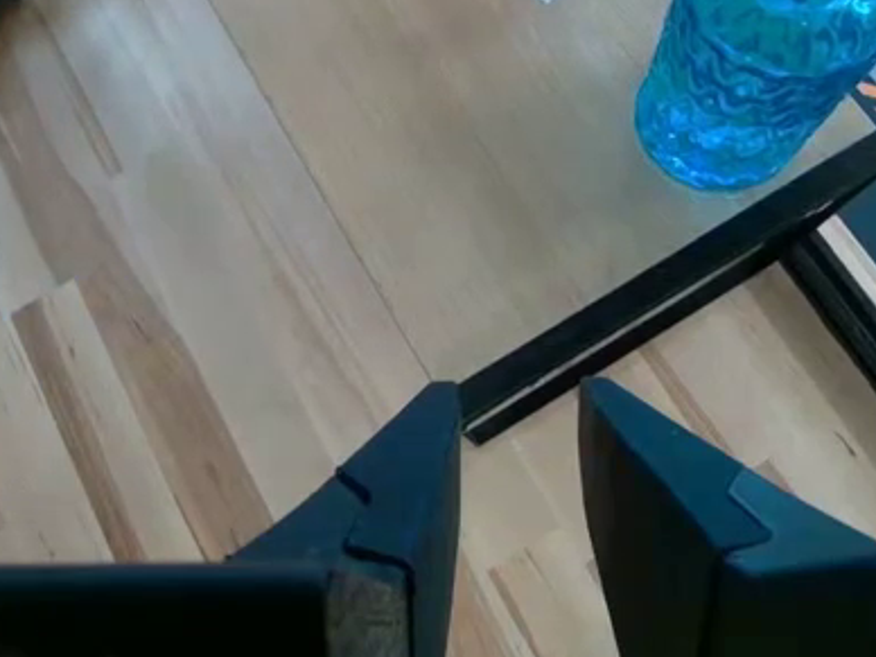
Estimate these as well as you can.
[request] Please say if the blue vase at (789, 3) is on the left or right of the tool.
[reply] right
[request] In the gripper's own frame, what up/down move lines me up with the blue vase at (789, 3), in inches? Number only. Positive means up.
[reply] 2.3
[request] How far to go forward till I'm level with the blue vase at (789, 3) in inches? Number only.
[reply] 4.3
